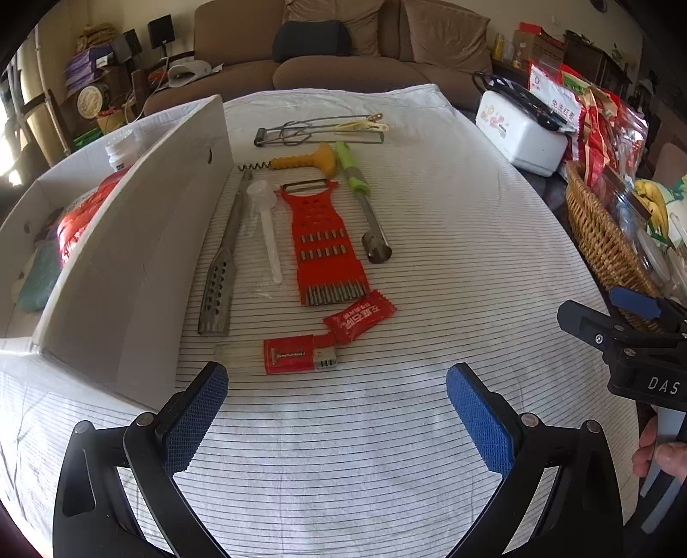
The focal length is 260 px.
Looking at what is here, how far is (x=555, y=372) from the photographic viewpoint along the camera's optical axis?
0.15 meters

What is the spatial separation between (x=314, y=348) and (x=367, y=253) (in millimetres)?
87

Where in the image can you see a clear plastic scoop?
(269, 223)

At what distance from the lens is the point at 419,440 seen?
137mm

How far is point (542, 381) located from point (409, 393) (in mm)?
116

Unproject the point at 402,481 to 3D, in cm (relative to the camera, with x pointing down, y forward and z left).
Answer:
(11.7, 12.1, -3.9)

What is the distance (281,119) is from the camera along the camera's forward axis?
400mm

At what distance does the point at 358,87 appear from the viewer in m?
0.81

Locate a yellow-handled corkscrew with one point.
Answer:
(301, 162)

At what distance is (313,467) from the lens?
5.02 inches

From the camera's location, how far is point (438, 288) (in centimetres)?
20.1

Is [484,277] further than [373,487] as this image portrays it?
Yes

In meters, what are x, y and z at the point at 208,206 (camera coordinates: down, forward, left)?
(-0.076, 0.228, 0.126)

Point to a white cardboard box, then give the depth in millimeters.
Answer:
(142, 241), 121 millimeters

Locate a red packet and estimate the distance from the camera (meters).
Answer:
(359, 317), 0.179 meters

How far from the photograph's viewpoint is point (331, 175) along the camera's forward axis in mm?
278

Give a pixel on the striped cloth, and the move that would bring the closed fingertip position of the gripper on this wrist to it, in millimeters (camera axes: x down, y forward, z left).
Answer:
(429, 258), offset (-57, 88, -79)

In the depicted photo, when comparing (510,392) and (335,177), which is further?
(335,177)

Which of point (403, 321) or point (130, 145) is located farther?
point (130, 145)

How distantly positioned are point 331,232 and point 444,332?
120 millimetres

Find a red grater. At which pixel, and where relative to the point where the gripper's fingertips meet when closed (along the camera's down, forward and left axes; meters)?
(326, 241), offset (-0.070, 0.084, 0.008)

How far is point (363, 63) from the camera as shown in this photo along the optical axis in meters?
0.82

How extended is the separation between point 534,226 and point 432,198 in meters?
0.14
